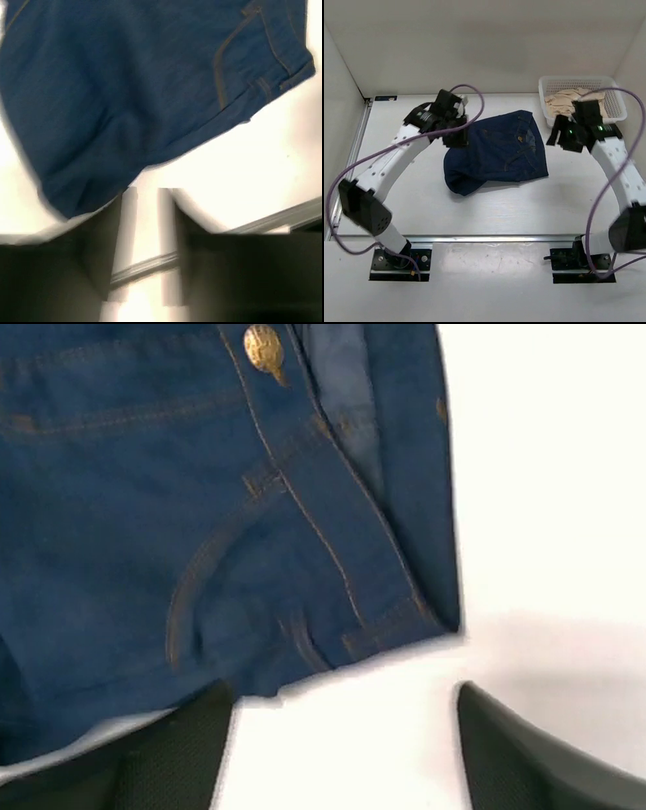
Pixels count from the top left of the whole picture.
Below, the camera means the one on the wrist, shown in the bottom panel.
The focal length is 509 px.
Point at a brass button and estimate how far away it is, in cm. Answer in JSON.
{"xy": [262, 346], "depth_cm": 29.2}
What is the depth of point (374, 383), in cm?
28.5
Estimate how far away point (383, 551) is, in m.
0.305
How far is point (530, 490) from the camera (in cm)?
28.2
